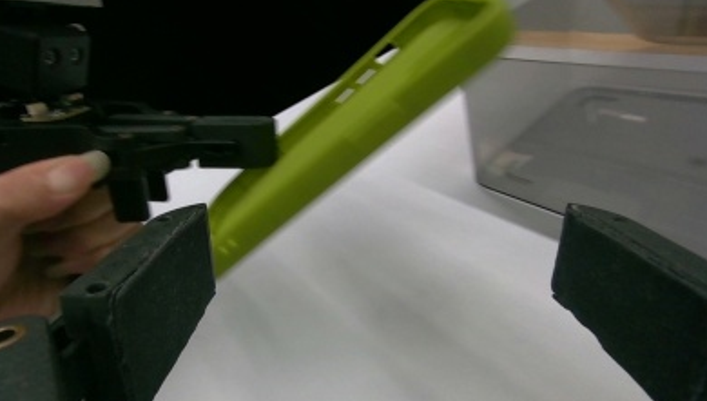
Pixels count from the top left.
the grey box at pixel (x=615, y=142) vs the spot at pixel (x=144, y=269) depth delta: 12 centimetres
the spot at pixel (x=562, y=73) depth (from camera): 19 centimetres
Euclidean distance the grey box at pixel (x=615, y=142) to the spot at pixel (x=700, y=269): 15 centimetres
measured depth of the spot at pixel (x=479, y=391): 18 centimetres
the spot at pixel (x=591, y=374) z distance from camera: 17 centimetres
